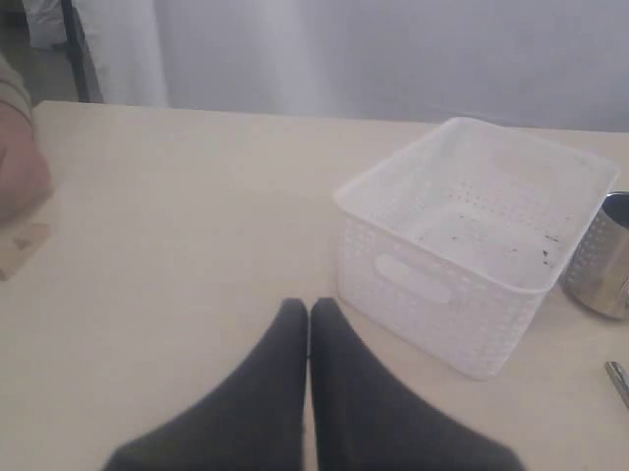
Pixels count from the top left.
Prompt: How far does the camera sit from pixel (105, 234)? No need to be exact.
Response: 43 cm

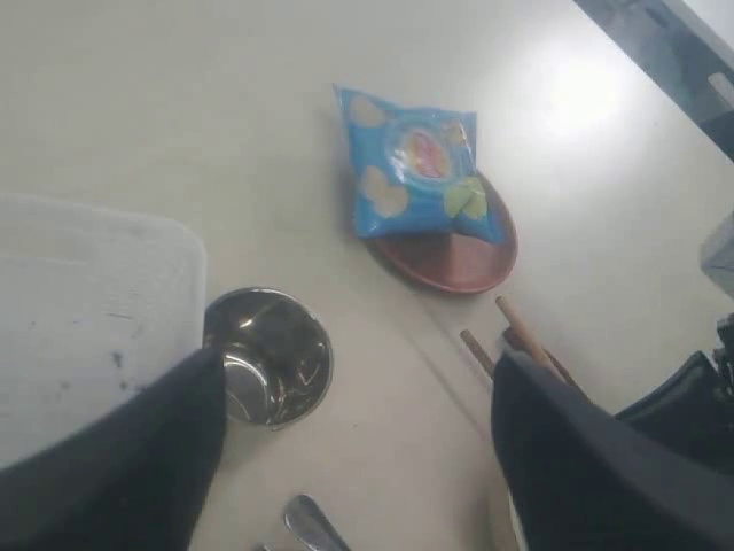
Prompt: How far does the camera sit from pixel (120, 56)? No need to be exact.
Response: 42 cm

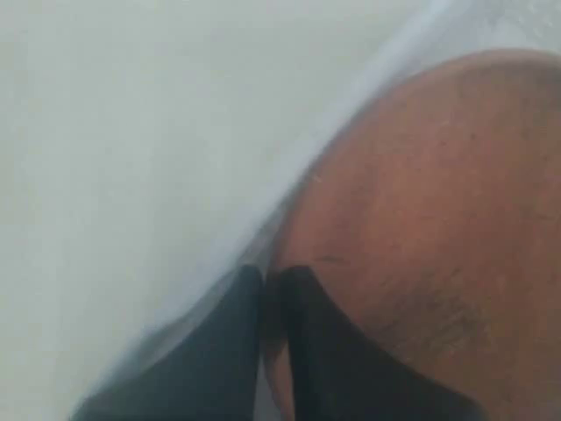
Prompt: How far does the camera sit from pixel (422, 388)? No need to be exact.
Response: 6 cm

